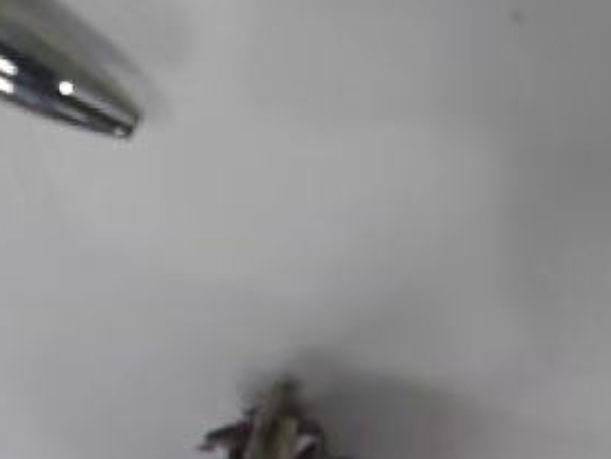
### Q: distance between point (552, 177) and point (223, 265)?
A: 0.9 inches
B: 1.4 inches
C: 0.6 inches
B

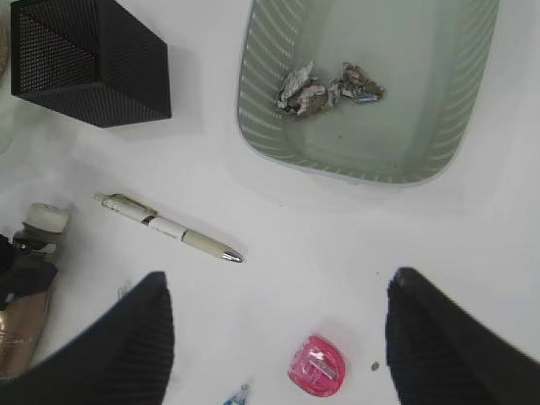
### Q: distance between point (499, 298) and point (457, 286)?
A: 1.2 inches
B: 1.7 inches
A

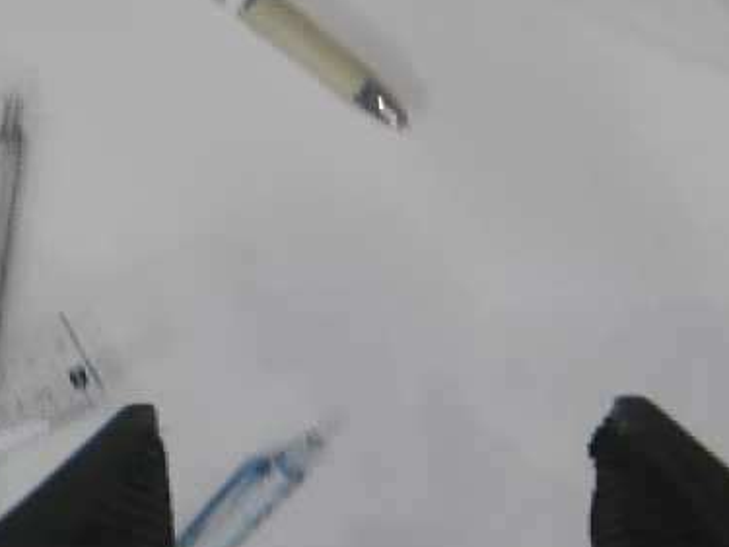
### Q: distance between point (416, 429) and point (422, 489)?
0.7 inches

